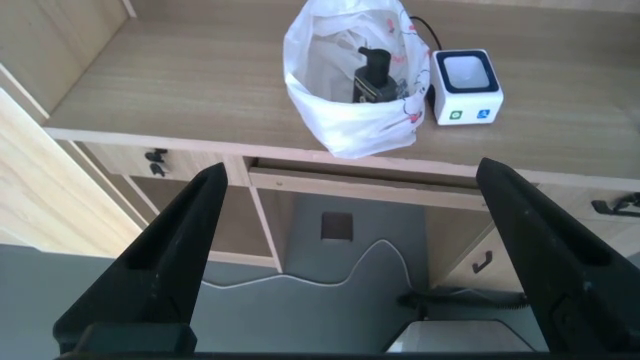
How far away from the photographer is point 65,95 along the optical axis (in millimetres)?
579

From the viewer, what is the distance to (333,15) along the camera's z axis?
62.4 centimetres

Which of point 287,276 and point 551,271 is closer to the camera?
point 551,271

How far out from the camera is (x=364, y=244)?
1.18m

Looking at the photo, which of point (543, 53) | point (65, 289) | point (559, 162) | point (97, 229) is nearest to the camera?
point (559, 162)

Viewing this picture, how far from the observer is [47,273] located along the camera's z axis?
3.760ft

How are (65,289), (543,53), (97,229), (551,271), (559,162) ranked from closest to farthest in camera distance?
(551,271) < (559,162) < (543,53) < (97,229) < (65,289)

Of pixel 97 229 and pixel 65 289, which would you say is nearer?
pixel 97 229

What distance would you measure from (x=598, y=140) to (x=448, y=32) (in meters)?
0.34

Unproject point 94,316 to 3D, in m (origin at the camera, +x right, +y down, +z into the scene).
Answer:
(-0.047, 0.027, 0.072)

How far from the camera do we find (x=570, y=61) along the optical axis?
641 millimetres

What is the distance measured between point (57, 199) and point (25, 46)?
38.5cm

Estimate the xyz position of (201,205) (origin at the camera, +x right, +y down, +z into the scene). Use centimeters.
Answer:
(-3.7, 0.5, 10.9)

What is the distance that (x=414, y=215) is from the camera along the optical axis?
1239 millimetres

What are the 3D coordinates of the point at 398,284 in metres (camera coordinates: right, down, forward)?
(0.266, 0.313, 1.102)

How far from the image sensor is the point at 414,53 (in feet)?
1.68

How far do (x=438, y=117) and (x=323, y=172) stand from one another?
0.21 m

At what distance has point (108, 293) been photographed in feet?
0.25

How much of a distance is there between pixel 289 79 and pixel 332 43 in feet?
0.81

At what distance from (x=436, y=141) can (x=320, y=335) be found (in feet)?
2.44

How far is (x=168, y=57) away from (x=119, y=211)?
0.38 meters

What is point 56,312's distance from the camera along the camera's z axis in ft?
3.54

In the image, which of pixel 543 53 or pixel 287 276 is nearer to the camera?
pixel 543 53
